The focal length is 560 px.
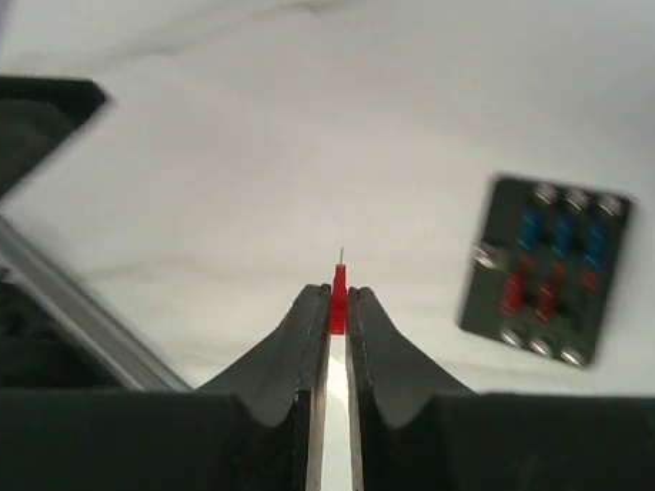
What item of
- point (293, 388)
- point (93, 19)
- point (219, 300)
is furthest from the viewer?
point (93, 19)

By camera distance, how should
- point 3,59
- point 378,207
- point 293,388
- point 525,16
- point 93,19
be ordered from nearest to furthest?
point 293,388
point 525,16
point 378,207
point 93,19
point 3,59

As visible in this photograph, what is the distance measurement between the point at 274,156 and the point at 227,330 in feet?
0.404

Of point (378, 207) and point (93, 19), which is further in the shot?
point (93, 19)

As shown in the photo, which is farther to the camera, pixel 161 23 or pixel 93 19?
pixel 93 19

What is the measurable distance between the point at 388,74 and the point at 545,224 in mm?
132

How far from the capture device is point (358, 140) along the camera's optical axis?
0.343 m

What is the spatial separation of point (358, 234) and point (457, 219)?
0.204 ft

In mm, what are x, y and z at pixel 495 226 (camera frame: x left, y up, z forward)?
(-89, 10, 292)

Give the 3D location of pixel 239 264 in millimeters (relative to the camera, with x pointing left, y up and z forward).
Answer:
(60, -13, 387)

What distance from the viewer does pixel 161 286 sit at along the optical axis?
0.427 meters

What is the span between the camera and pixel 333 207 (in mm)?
350

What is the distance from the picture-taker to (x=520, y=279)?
0.277 m

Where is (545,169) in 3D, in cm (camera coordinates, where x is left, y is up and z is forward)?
(-11.2, 3.9, 28.3)

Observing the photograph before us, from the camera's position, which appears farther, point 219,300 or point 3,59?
point 3,59

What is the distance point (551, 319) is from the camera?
26.9cm

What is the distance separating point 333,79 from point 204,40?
0.412ft

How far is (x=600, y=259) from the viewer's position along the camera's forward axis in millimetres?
258

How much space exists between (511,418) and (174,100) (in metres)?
0.439

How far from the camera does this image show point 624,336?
25.9cm

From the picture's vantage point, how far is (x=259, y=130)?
0.386 meters

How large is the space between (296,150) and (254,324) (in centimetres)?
11.9

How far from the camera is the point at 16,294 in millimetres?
507
